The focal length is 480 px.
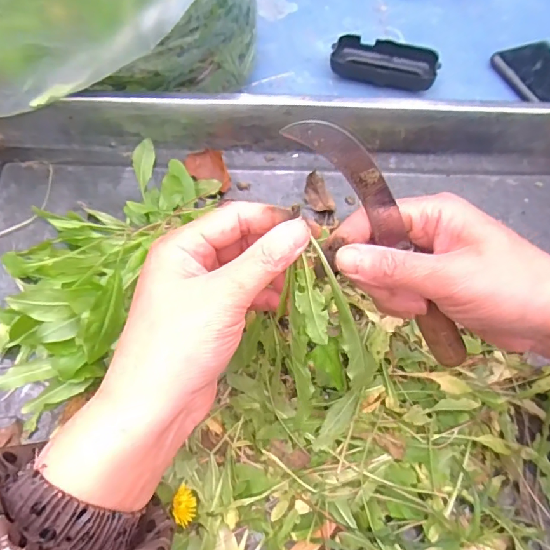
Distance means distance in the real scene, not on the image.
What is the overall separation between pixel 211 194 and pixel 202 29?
0.135m

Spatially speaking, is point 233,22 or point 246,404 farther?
point 233,22

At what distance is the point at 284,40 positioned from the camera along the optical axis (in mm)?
555

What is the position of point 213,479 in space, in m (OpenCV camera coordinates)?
(-0.040, 0.133, 0.308)

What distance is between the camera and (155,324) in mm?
211

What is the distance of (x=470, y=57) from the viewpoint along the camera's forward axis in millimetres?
530

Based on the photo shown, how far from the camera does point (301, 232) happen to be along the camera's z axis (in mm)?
239

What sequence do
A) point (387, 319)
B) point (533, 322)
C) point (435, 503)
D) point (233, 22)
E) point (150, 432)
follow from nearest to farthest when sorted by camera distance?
point (150, 432) < point (533, 322) < point (387, 319) < point (435, 503) < point (233, 22)

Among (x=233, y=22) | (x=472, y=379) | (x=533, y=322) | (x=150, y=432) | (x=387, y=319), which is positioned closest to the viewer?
(x=150, y=432)

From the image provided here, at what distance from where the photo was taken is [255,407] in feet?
1.057

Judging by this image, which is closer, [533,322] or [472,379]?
[533,322]

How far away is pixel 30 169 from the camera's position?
1.379 feet

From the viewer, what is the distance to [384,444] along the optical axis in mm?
308

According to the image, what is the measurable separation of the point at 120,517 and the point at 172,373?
0.229 feet

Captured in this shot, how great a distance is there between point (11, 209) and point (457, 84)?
1.498 feet

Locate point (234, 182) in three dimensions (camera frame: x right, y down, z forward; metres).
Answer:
(-0.037, -0.083, 0.424)

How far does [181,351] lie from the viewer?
0.678ft

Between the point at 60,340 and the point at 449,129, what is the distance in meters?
0.361

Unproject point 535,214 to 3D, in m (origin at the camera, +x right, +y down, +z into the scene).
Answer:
(0.229, -0.053, 0.417)

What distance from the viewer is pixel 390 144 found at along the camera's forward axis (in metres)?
0.435

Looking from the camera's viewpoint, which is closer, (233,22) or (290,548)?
(290,548)

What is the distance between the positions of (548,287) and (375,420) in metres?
0.142

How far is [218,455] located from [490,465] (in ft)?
0.597
